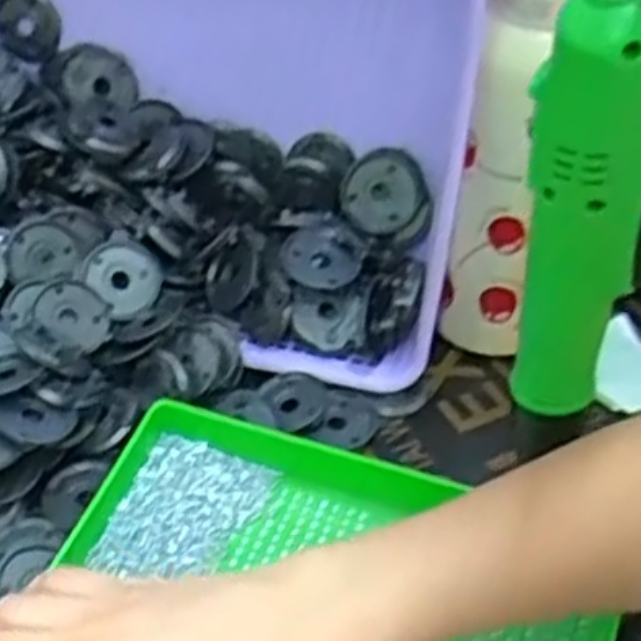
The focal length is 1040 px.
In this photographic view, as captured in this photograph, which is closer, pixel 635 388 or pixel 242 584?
pixel 242 584

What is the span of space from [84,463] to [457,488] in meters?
0.193

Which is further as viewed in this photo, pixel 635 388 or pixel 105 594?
pixel 635 388

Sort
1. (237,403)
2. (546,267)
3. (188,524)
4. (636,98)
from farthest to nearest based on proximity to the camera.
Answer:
(237,403)
(188,524)
(546,267)
(636,98)

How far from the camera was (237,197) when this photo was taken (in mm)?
606

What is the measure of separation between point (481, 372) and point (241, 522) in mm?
173

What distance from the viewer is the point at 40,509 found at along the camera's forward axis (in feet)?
1.702

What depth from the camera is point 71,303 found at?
22.28 inches

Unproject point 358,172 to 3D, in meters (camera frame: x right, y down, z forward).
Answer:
(0.020, -0.081, 0.597)

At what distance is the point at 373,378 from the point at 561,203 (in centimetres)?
22.5

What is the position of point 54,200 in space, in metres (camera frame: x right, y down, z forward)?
(-0.154, -0.069, 0.605)

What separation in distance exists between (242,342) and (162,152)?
0.114 metres

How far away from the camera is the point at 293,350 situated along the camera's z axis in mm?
584

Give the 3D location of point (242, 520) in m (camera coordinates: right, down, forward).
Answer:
(-0.038, 0.099, 0.506)

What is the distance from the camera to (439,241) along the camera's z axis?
578 mm

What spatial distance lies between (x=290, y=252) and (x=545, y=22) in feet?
0.582

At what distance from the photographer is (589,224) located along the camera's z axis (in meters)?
0.369

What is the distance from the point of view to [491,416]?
565 mm

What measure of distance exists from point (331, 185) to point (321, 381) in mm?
114

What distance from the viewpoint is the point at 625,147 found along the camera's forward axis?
0.344 meters

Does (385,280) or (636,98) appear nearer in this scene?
(636,98)

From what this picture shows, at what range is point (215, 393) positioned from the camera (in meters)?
0.558

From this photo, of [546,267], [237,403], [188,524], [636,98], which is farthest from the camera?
[237,403]
